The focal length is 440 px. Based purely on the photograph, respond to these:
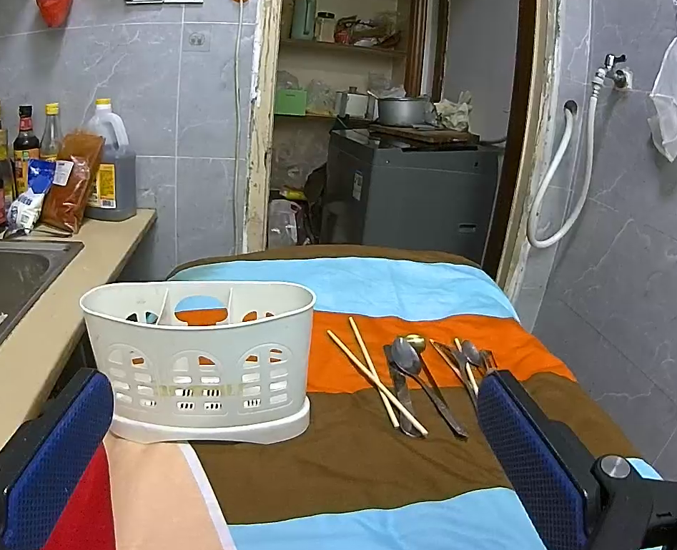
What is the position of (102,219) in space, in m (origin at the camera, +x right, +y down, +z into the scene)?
(-0.484, -0.111, 0.810)

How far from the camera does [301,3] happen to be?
1888 millimetres

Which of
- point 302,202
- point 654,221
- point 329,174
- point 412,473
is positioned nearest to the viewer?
point 412,473

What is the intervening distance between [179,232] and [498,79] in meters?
1.250

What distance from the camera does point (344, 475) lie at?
0.336 meters

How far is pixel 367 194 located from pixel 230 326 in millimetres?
1136

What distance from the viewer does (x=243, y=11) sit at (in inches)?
30.90

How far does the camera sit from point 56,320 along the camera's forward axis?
0.472 m

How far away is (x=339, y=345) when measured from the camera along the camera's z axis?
50.8cm

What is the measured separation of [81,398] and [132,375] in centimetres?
24.9

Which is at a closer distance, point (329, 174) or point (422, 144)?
point (422, 144)

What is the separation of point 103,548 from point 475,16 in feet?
6.444

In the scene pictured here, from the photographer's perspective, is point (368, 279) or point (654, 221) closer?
point (368, 279)

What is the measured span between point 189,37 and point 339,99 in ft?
4.531

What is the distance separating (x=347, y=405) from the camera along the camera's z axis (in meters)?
0.424

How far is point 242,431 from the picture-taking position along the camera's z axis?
0.350 meters

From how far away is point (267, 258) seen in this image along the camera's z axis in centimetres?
70.9

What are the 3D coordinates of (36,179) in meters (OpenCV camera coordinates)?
(-0.615, -0.191, 0.734)

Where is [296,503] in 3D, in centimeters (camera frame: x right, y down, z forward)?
(-2.9, 17.5, 30.5)

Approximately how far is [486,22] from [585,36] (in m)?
0.669

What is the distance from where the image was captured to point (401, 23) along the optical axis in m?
2.033

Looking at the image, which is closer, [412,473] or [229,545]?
[229,545]

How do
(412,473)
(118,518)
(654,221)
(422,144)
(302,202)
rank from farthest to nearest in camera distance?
1. (302,202)
2. (422,144)
3. (654,221)
4. (412,473)
5. (118,518)
